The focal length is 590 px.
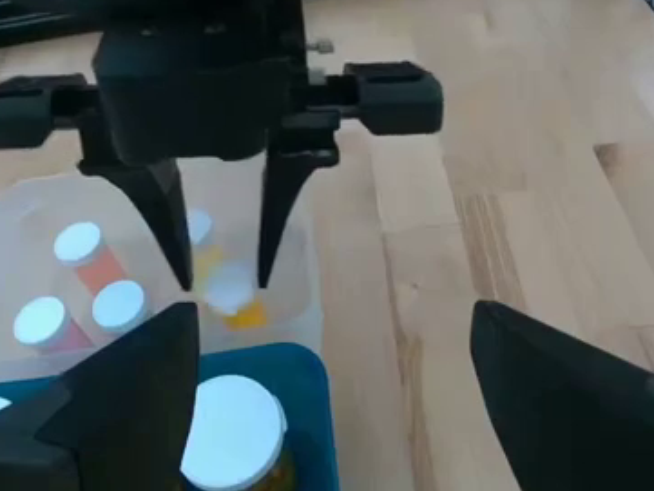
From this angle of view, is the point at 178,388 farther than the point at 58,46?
No

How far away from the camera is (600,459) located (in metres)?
0.07

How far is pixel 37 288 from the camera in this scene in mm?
345

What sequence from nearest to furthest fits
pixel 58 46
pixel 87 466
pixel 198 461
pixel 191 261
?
pixel 87 466 < pixel 198 461 < pixel 191 261 < pixel 58 46

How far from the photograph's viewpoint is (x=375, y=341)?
12.60 inches

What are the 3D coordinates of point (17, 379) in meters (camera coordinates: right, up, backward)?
(-0.140, -0.061, -0.256)

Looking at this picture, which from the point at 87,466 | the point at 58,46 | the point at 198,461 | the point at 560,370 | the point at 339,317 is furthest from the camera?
the point at 58,46

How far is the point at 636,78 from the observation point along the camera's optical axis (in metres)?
0.42

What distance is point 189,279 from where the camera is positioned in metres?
0.27

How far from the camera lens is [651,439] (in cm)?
6.5

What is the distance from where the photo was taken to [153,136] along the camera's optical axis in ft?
0.54

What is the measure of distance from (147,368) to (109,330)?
21.2 centimetres

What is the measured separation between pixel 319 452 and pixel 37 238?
213 mm

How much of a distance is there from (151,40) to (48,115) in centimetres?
6.8

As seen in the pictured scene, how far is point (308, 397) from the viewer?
25.1 cm

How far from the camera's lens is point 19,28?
56.2 cm

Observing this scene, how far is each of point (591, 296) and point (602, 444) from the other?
0.27 meters

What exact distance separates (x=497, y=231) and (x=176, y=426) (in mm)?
295

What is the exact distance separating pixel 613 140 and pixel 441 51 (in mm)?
153

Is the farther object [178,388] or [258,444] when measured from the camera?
[258,444]

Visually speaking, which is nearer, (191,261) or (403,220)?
(191,261)

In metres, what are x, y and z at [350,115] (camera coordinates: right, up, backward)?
(0.009, 0.052, -0.235)

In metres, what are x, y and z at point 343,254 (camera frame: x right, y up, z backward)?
(0.009, -0.005, -0.359)
